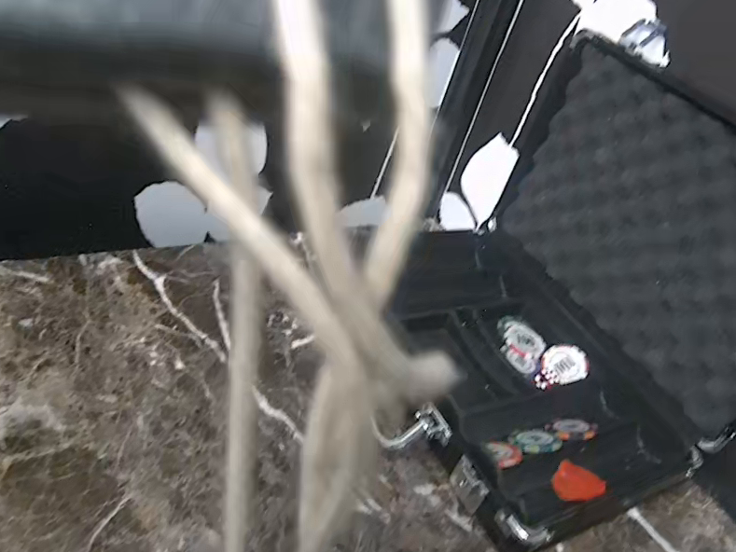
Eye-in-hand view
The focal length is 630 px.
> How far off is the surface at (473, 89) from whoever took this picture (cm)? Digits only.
70.3
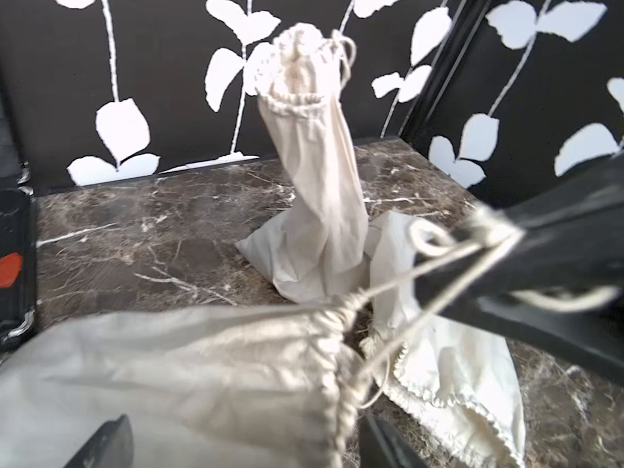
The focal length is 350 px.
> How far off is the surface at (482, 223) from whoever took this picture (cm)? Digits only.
10.3
